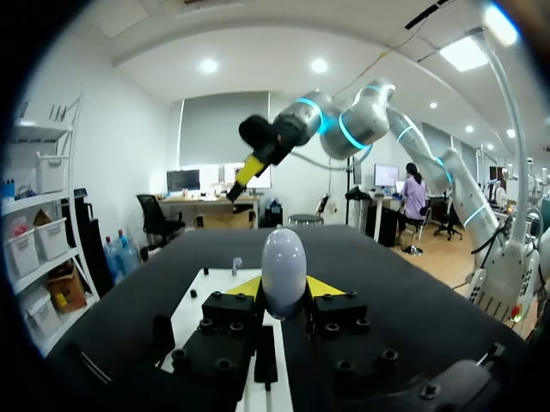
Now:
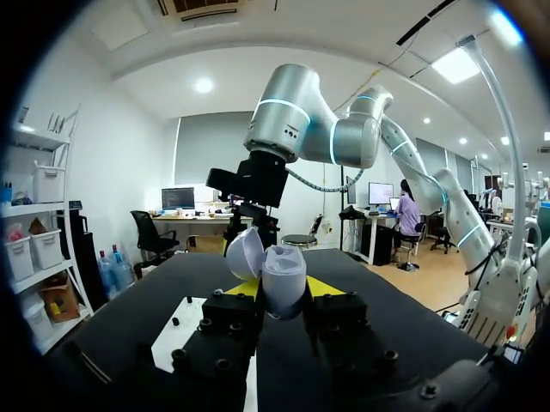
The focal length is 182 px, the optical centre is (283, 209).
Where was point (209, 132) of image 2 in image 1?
[213, 113]
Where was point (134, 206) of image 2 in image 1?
[140, 189]
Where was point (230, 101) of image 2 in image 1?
[235, 82]
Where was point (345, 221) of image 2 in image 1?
[351, 202]
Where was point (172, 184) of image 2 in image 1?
[177, 167]
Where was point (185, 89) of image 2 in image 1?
[189, 71]
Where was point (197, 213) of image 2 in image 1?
[202, 194]
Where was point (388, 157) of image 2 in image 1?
[393, 142]
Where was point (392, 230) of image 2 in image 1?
[397, 213]
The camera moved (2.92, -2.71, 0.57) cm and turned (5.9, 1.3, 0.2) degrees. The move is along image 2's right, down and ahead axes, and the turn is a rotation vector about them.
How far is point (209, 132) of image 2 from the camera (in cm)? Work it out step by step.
Same point in image 1: (213, 113)
Lens distortion: too large to triangulate
Depth ≈ 269.7 cm
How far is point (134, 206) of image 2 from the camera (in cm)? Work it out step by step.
Same point in image 1: (140, 189)
Lens distortion: too large to triangulate
Depth ≈ 190.1 cm
